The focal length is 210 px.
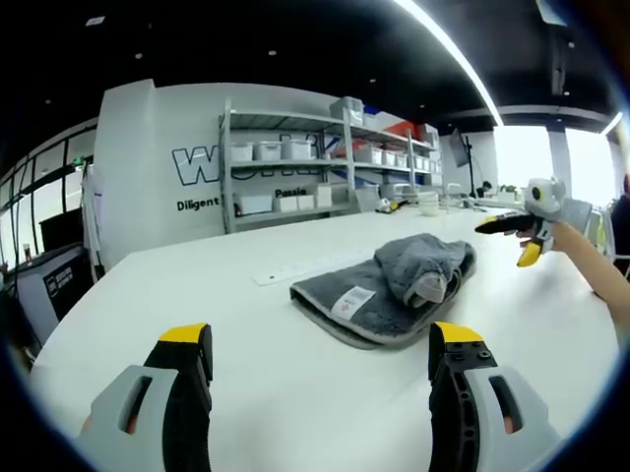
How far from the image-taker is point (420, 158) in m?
3.542

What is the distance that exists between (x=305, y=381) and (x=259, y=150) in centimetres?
222.2

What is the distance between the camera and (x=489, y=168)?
4438 mm

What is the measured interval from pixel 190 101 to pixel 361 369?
288.7 cm

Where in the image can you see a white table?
[295, 393]

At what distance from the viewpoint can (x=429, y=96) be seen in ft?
9.898

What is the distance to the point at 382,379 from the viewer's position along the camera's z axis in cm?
13.8

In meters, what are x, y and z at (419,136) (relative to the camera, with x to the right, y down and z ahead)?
(2.559, -2.520, 4.442)

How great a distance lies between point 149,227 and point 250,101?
2012 millimetres

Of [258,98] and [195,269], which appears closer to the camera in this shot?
[195,269]

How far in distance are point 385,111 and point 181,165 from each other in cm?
399.0

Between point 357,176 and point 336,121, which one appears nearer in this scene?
point 336,121

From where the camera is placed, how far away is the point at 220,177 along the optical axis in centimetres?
218.7

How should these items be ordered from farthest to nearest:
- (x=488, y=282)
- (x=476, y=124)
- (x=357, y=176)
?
1. (x=476, y=124)
2. (x=357, y=176)
3. (x=488, y=282)

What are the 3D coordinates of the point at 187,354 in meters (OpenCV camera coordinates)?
(-0.060, 0.054, 0.069)

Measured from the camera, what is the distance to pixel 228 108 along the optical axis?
1.592m

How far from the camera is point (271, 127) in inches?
93.51

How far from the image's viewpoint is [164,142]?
1724 millimetres
